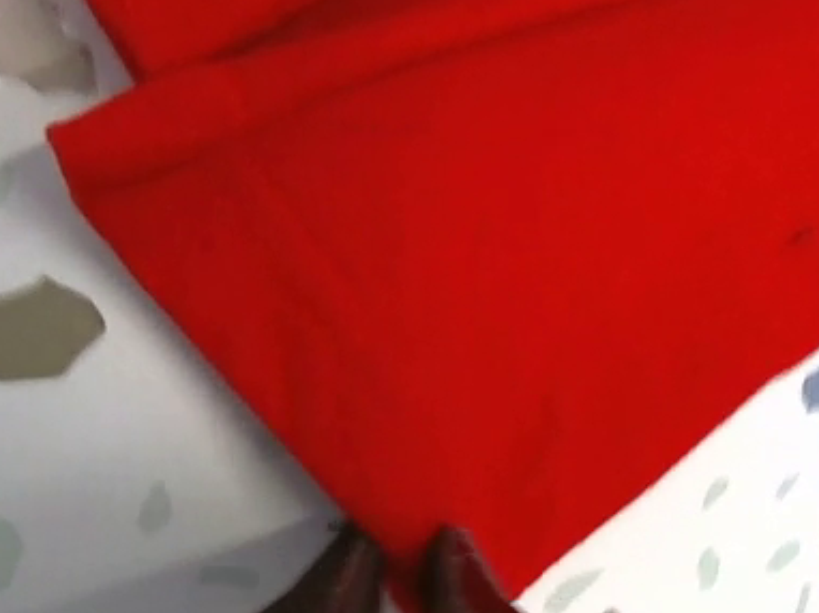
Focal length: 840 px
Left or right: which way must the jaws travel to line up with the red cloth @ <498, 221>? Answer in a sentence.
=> With the gripper as reference, the red cloth @ <498, 221> sits to the right.
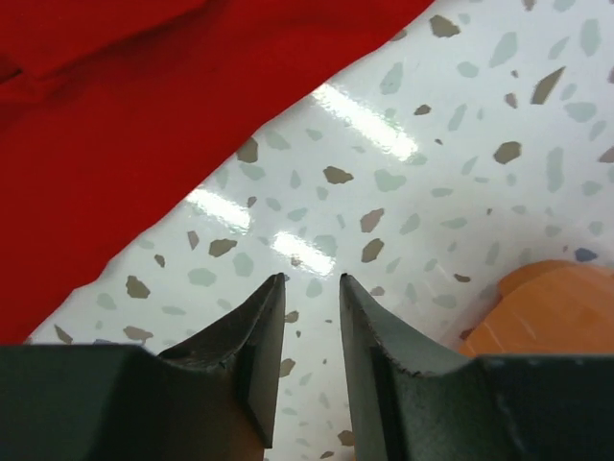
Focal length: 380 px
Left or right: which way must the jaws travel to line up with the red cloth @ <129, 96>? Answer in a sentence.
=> With the gripper as reference, the red cloth @ <129, 96> sits to the left.
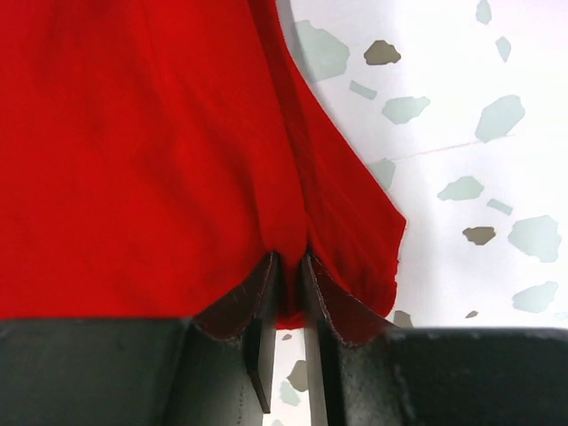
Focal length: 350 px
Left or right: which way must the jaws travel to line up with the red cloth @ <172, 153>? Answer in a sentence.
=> With the gripper as reference, the red cloth @ <172, 153> sits to the left.
